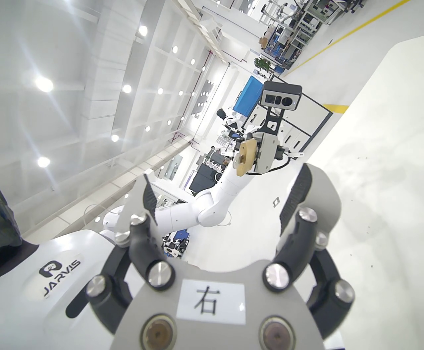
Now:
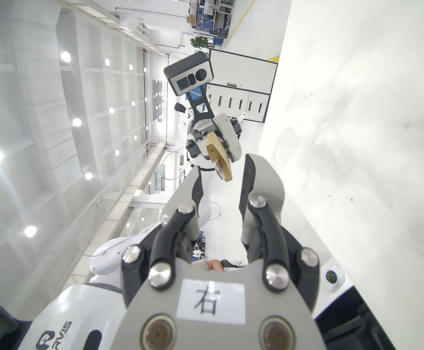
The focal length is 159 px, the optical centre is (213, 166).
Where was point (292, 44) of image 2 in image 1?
[363, 107]
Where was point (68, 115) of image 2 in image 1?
[123, 79]
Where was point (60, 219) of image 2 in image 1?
[73, 164]
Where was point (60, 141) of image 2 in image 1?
[105, 98]
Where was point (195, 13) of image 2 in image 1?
[269, 37]
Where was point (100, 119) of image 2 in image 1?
[148, 94]
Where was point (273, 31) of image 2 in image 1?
[337, 82]
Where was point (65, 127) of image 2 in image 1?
[115, 88]
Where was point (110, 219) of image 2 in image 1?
[114, 183]
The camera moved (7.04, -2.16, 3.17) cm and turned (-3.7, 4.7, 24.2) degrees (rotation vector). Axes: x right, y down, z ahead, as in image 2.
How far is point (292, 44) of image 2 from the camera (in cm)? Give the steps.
Same point in image 1: (363, 107)
Lens distortion: too large to triangulate
Estimated depth ≈ 43.2 cm
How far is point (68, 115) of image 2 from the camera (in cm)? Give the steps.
Same point in image 1: (123, 79)
Lens distortion: too large to triangulate
Estimated depth ≈ 323.0 cm
